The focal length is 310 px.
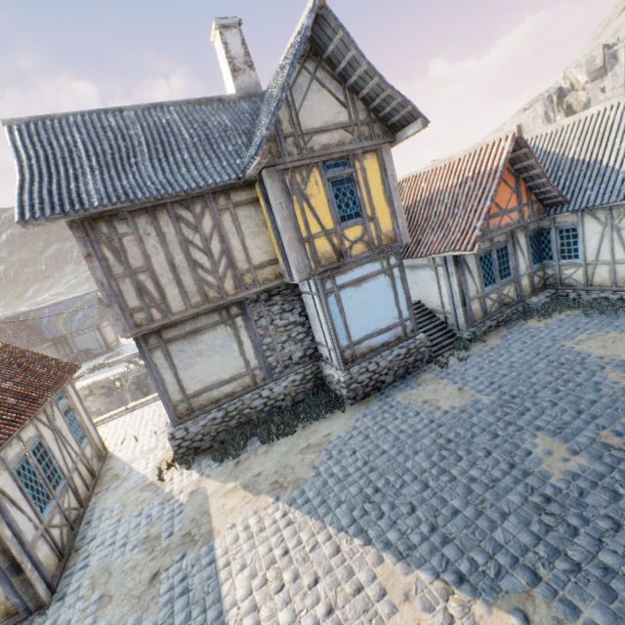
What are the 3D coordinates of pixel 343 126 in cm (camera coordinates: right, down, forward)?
(85, -512, 860)

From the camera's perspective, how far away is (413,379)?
975cm

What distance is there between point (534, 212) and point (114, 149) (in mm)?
13430

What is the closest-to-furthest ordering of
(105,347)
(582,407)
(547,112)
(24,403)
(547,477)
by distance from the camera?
1. (547,477)
2. (582,407)
3. (24,403)
4. (105,347)
5. (547,112)

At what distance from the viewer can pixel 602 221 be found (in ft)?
33.8

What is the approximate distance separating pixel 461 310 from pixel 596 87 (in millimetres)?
41309

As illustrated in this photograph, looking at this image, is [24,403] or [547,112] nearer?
[24,403]

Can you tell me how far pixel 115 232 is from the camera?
754cm

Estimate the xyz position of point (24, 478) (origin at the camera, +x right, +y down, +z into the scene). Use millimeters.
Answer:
(-6018, 3464, 6539)

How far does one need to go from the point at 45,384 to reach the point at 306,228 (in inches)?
345

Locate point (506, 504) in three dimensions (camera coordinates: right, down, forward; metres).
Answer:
(3.22, 3.19, 5.19)

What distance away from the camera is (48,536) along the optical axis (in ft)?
21.5

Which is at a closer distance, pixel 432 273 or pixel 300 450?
pixel 300 450

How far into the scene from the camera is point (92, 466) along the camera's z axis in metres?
9.45

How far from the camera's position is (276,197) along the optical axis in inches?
321

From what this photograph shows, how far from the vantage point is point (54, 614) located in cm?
565

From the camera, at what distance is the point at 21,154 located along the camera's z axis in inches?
300

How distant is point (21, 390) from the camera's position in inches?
324

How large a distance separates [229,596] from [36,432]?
6.08m

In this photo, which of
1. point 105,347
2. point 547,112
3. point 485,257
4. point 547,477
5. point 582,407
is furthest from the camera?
point 547,112

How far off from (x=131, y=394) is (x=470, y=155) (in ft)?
77.6

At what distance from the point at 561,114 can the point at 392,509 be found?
50.8 meters

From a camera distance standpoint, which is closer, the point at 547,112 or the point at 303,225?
the point at 303,225
